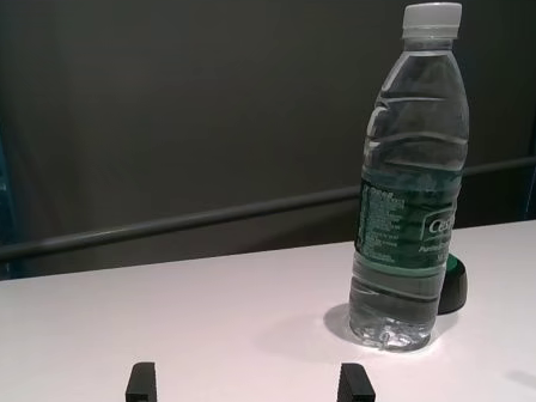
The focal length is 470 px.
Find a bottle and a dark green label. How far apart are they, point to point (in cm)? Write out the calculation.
Bottle: pixel (414, 151), depth ≈ 28.0 cm
Dark green label: pixel (403, 231), depth ≈ 29.9 cm
Difference across the image ≈ 4.7 cm
Depth difference = 29.9 − 28.0 = 1.9 cm
Distance = √(difference across the image² + depth difference²) = √(4.7² + 1.9²) = 5.1 cm
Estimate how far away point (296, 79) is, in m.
0.90
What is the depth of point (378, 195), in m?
0.30
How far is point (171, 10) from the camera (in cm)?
77.9
